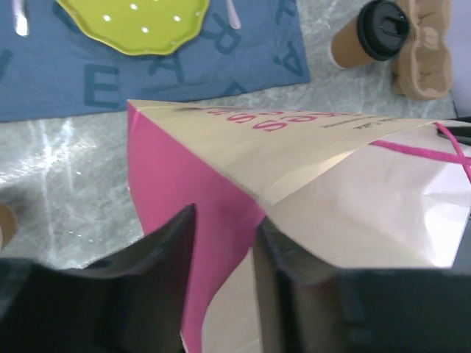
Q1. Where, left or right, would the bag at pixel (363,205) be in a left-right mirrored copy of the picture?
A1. left

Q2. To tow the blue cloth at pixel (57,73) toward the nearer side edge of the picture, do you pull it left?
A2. yes

